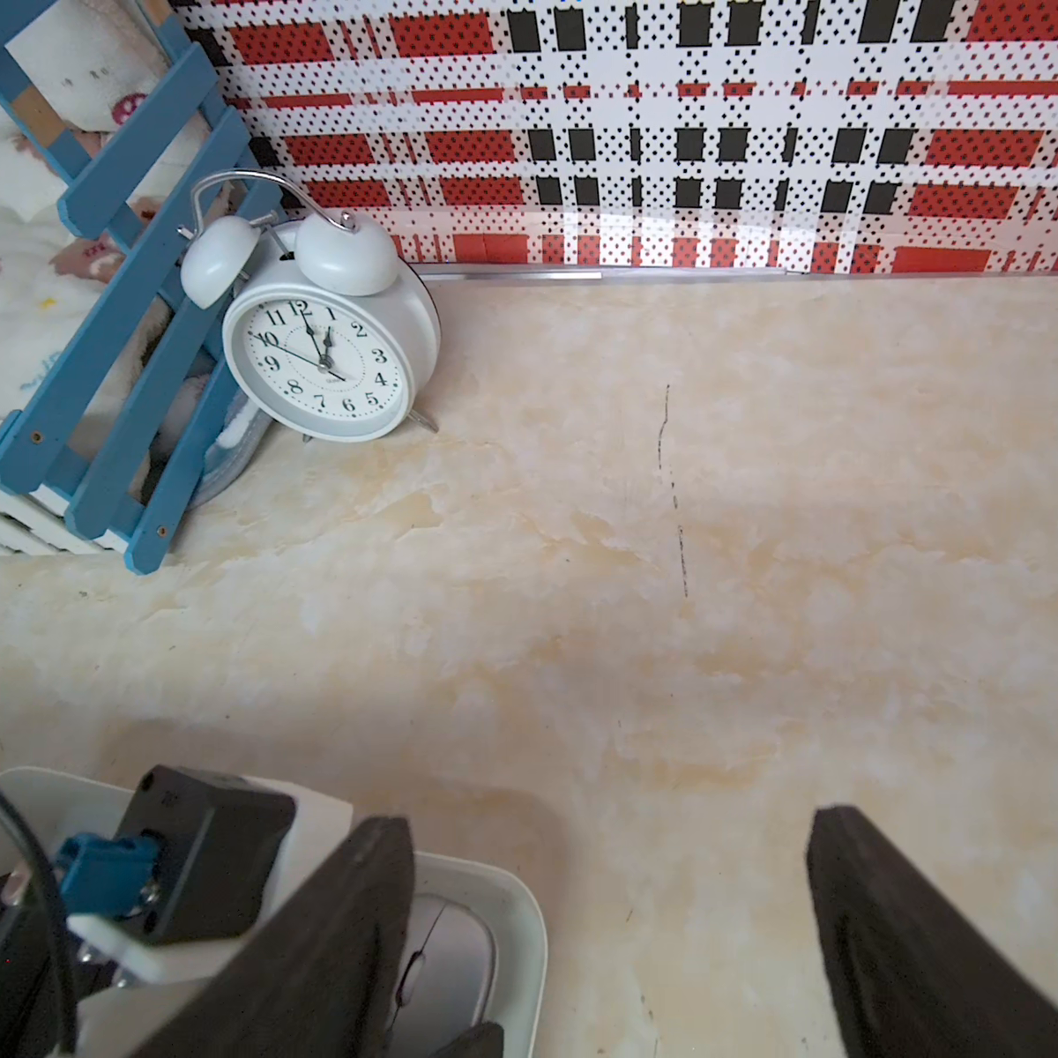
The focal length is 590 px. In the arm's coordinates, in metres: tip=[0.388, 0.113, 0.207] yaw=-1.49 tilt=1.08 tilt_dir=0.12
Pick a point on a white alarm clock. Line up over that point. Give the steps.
White alarm clock: at (329, 328)
Where the gripper would land: (638, 930)
Error right in the picture: about -0.161 m
Error up in the picture: about 0.257 m
Picture right, in the arm's axes = (cos(yaw), sin(yaw)) = (cos(-1.49), sin(-1.49)) = (0.081, -0.997)
Picture up, in the arm's axes = (-sin(yaw), cos(yaw)) = (0.997, 0.081)
Move = error right * picture right + error up * picture up = -0.161 * (0.081, -0.997) + 0.257 * (0.997, 0.081) = (0.243, 0.181) m
Target = tip + move = (0.388, 0.113) + (0.243, 0.181) = (0.631, 0.294) m
Length of the move = sqrt(0.243^2 + 0.181^2) = 0.303 m
Already lined up (within 0.02 m)? 0.303 >= 0.02, so no
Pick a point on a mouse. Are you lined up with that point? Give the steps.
Mouse: at (447, 967)
Where the gripper would land: (638, 930)
Error right in the picture: about -0.070 m
Error up in the picture: about -0.012 m
Picture right, in the arm's axes = (cos(yaw), sin(yaw)) = (cos(-1.49), sin(-1.49)) = (0.081, -0.997)
Picture up, in the arm's axes = (-sin(yaw), cos(yaw)) = (0.997, 0.081)
Move = error right * picture right + error up * picture up = -0.070 * (0.081, -0.997) + (-0.012) * (0.997, 0.081) = (-0.018, 0.069) m
Target = tip + move = (0.388, 0.113) + (-0.018, 0.069) = (0.370, 0.182) m
Length of the move = sqrt((-0.018)^2 + 0.069^2) = 0.071 m
Lined up (within 0.02 m)? 0.071 >= 0.02, so no
